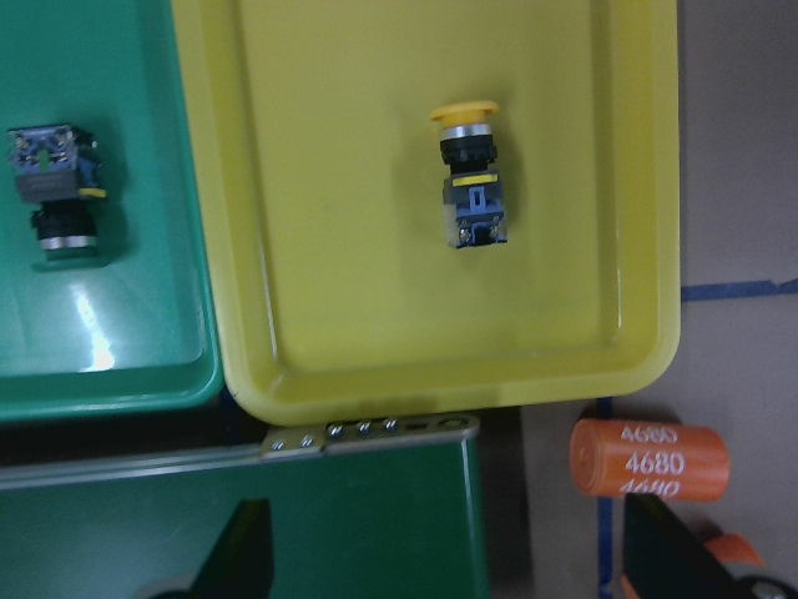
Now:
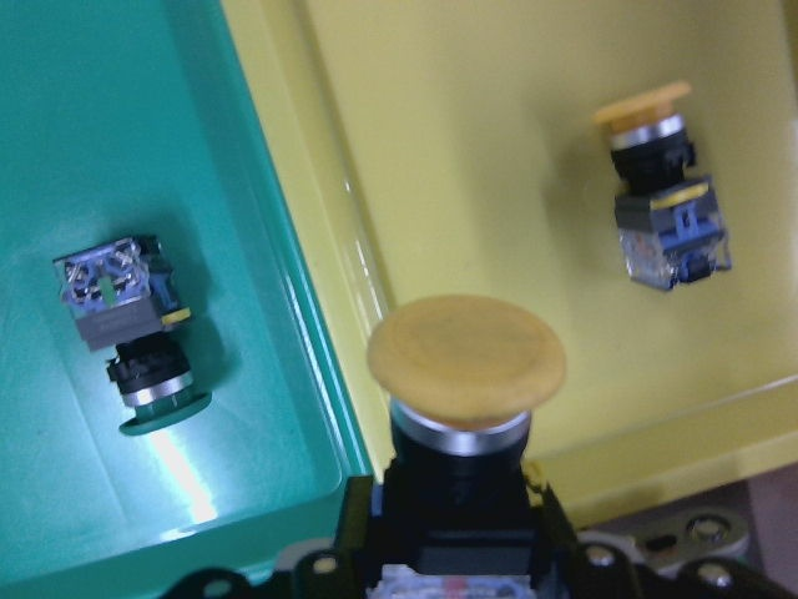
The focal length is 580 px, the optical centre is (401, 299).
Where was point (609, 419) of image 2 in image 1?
[417, 352]
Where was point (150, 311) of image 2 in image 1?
[71, 181]
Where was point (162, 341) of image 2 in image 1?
[78, 210]
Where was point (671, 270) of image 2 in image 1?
[461, 233]
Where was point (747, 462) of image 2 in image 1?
[505, 394]
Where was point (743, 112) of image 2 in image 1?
[553, 138]
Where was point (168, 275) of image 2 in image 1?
[96, 165]
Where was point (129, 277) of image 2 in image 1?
[61, 154]
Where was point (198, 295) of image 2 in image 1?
[116, 186]
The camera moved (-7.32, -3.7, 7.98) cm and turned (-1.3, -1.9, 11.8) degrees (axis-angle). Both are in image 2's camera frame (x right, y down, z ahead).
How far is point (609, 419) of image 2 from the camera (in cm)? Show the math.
Match in image 1: (417, 352)
Lens distortion: small
With the camera's turn undone = (417, 352) rotated by (1.3, 1.9, -11.8) degrees = (445, 333)
Shift in x = 445 - 609 = -164 px
Pixels from centre = 445 - 401 = 44 px
Depth = (focal length * move right - pixels from centre * move ahead) / shift = (580 * (-7.32) - 44 * 7.98) / (-164) = (-4245.6 - 351.12) / (-164) = -4596.72 / (-164) = 28.0 cm
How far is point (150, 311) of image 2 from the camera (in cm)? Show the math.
Match in image 1: (71, 181)
Lens distortion: small
With the camera's turn undone = (71, 181) rotated by (1.3, 1.9, -11.8) degrees = (77, 237)
Shift in y = 237 - 311 = -74 px
Pixels from centre = 237 - 299 = -62 px
Depth = (focal length * move down - pixels from centre * move ahead) / shift = (580 * (-3.7) - (-62) * 7.98) / (-74) = (-2146 - (-494.76)) / (-74) = -1651.24 / (-74) = 22.3 cm
